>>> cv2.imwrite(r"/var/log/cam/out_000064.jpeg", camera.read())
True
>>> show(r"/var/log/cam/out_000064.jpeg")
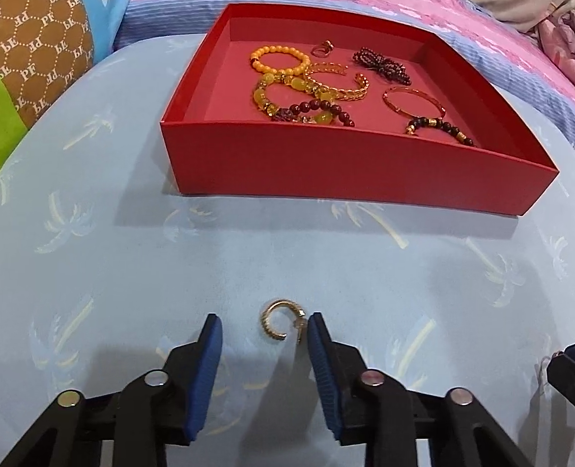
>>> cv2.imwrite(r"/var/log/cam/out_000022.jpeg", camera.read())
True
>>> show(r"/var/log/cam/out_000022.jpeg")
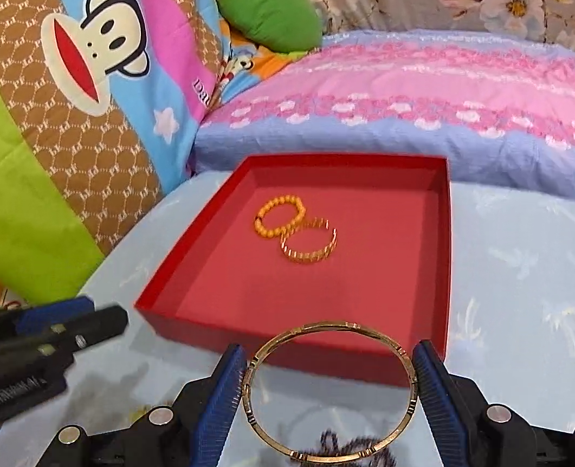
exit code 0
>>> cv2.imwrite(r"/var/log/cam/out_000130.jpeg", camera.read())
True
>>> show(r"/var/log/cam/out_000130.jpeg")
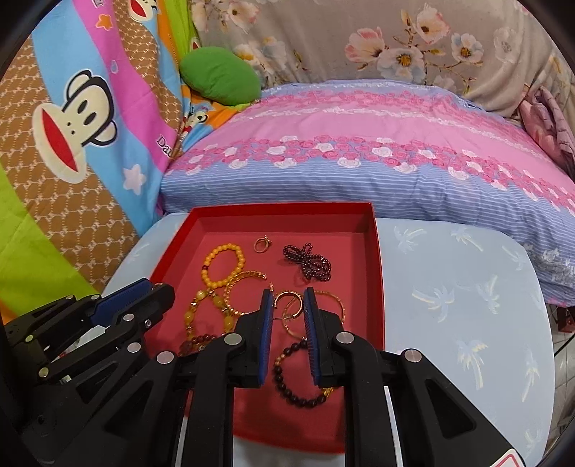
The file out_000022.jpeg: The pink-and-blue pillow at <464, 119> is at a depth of 419 millimeters.
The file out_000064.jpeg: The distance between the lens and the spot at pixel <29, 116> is 191 millimeters.
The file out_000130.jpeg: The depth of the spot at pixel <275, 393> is 162 millimeters.
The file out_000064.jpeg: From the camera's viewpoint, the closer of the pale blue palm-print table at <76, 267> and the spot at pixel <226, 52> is the pale blue palm-print table at <76, 267>.
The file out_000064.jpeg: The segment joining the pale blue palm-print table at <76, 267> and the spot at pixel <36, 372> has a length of 60 millimeters.
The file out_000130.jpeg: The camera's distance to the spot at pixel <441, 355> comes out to 150 millimeters.
